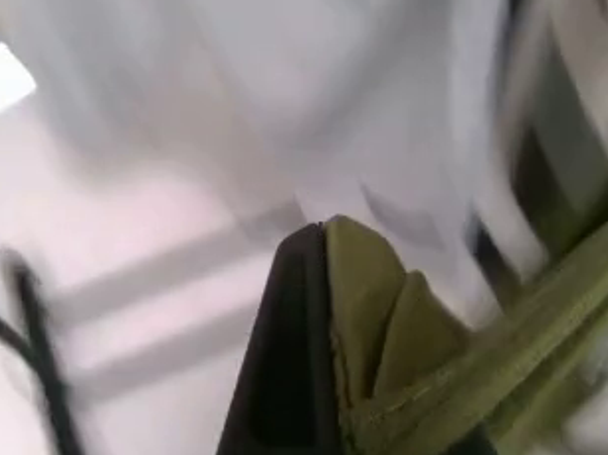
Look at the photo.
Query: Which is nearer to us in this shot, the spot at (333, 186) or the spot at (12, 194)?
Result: The spot at (333, 186).
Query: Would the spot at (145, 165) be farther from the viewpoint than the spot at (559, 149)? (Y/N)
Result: Y.
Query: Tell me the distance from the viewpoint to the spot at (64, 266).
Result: 109.0 cm.
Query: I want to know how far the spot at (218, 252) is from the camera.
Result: 109.6 cm.
